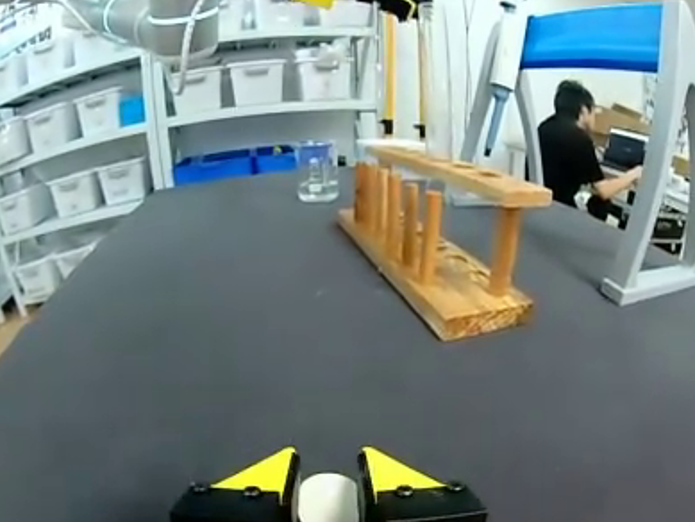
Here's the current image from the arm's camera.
lens-to-white stopper near (x=327, y=517) distance:
8.0 cm
the desk near (x=200, y=329) observed depth:
22.4 cm
the spot at pixel (x=281, y=426) range from camera:
14.9 cm
the spot at pixel (x=458, y=151) observed depth:
265.7 cm
more remote of the spot at pixel (x=136, y=363) and the spot at pixel (x=535, y=75):
the spot at pixel (x=535, y=75)
camera depth of the spot at pixel (x=65, y=167):
193.8 cm
